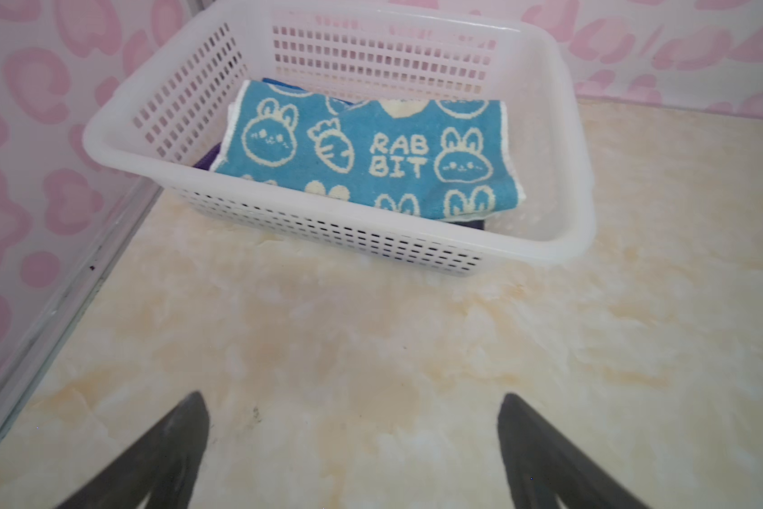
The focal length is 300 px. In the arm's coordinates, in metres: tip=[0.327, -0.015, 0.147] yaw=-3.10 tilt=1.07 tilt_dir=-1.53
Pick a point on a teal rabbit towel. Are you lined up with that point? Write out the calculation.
Teal rabbit towel: at (416, 158)
Where the gripper would land, going straight down: (345, 440)
Offset right in the picture ≈ 0.065 m
Offset up in the picture ≈ 0.202 m
Picture right, in the arm's axes = (cos(yaw), sin(yaw)) = (cos(-3.10), sin(-3.10)) = (-0.999, -0.042)
Picture up, in the arm's axes = (-sin(yaw), cos(yaw)) = (0.042, -0.999)
Move = offset right · picture right + offset up · picture up = 0.065 · (-0.999, -0.042) + 0.202 · (0.042, -0.999) = (-0.056, -0.205) m
New position = tip + move = (0.327, -0.015) + (-0.056, -0.205) = (0.271, -0.220) m
Length of the move = √((-0.056)² + (-0.205)²) = 0.213 m
Lined up (within 0.02 m)? 0.213 ≥ 0.02, so no
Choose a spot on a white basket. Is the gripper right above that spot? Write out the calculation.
White basket: at (350, 49)
Where the gripper would land, going straight down: (345, 440)
Offset right in the picture ≈ 0.006 m
Offset up in the picture ≈ 0.384 m
Picture right, in the arm's axes = (cos(yaw), sin(yaw)) = (cos(-3.10), sin(-3.10)) = (-0.999, -0.042)
Picture up, in the arm's axes = (-sin(yaw), cos(yaw)) = (0.042, -0.999)
Move = offset right · picture right + offset up · picture up = 0.006 · (-0.999, -0.042) + 0.384 · (0.042, -0.999) = (0.010, -0.384) m
New position = tip + move = (0.327, -0.015) + (0.010, -0.384) = (0.337, -0.399) m
Length of the move = √(0.010² + (-0.384)²) = 0.384 m
Lined up (within 0.02 m)? 0.384 ≥ 0.02, so no
